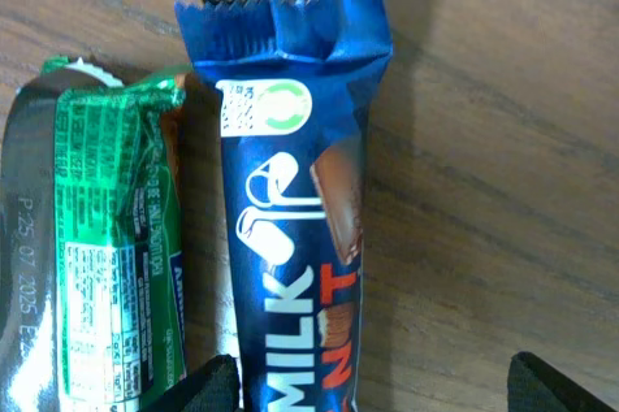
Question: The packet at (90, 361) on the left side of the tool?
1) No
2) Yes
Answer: 2

